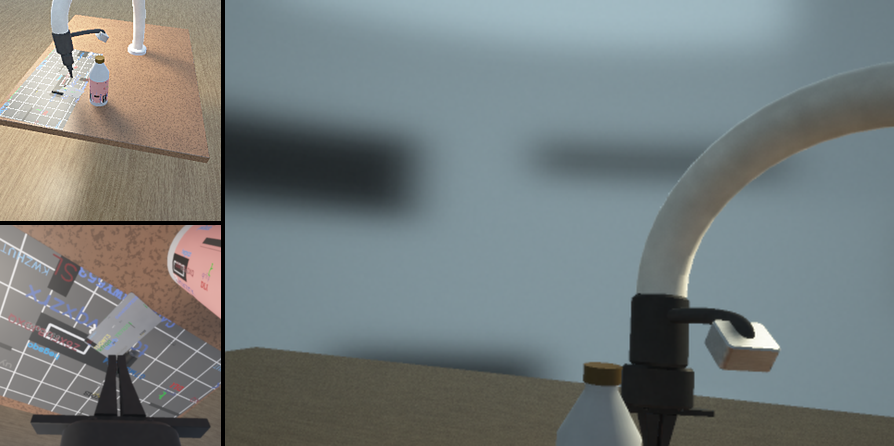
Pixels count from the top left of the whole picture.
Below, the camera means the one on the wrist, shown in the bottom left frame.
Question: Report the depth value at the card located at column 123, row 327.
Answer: From the lens, the card located at column 123, row 327 is about 21.6cm away.

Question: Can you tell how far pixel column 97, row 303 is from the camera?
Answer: The z-distance from the camera to pixel column 97, row 303 is 19.8cm.

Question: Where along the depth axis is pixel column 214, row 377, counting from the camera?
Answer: Pixel column 214, row 377 is at a depth of 27.3cm.

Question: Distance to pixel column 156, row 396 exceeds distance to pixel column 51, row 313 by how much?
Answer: Taking pixel column 51, row 313 as the reference, pixel column 156, row 396 is farther away by 9.0cm.

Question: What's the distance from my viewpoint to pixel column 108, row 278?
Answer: Pixel column 108, row 278 sits 18.4cm from the camera.

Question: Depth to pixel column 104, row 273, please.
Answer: Pixel column 104, row 273 sits 18.1cm from the camera.

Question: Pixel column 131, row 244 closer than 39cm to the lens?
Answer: yes

